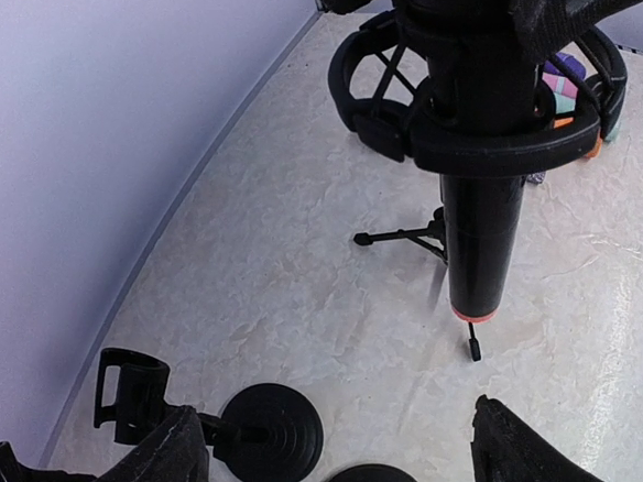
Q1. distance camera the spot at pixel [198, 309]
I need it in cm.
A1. Approx. 47 cm

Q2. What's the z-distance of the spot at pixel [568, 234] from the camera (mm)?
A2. Approx. 379 mm

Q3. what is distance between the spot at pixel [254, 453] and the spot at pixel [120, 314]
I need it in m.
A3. Approx. 0.28 m

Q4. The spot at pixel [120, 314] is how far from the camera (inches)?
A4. Approx. 19 in

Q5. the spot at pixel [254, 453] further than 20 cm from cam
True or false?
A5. True

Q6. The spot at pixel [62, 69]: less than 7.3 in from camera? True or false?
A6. False

